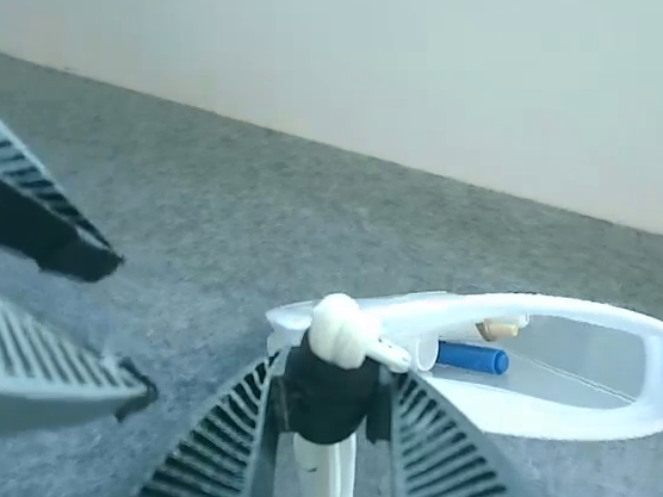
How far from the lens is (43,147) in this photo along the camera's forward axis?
0.504 m

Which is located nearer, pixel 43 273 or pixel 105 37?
pixel 43 273

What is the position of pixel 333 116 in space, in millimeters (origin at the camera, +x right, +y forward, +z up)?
(2, 537, 131)

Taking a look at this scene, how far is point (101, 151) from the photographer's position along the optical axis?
0.505 meters

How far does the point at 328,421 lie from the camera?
108 mm

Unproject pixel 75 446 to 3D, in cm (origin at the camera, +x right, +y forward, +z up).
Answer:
(-13.0, 28.2, -10.1)

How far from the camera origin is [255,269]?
398mm

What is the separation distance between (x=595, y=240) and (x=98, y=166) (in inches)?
17.37

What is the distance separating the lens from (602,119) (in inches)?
17.29

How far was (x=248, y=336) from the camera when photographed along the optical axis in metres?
0.347

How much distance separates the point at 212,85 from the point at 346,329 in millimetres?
525

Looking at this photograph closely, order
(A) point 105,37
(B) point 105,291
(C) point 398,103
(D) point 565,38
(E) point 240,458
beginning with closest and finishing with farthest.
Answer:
1. (E) point 240,458
2. (B) point 105,291
3. (D) point 565,38
4. (C) point 398,103
5. (A) point 105,37

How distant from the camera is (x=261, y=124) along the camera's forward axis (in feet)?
1.892

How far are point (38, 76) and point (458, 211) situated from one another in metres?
0.477

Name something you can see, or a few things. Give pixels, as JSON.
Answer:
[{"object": "pouch", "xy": [638, 391]}, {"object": "blue pen", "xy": [470, 359]}]

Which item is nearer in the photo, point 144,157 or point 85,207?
point 85,207

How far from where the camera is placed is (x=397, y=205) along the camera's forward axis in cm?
47.8

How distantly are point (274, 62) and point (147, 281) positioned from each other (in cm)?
26.1
